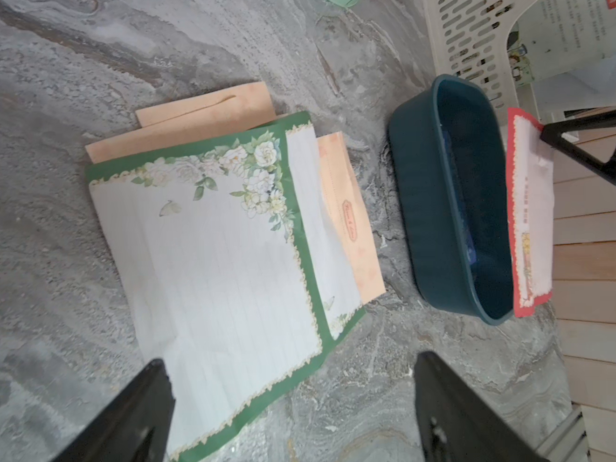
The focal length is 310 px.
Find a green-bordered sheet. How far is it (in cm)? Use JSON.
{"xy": [234, 269], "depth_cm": 20.0}
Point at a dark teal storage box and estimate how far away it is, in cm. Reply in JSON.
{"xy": [452, 183], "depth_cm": 29.2}
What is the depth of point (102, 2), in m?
0.20
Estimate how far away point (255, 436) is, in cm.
20.6
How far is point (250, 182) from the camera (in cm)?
20.9
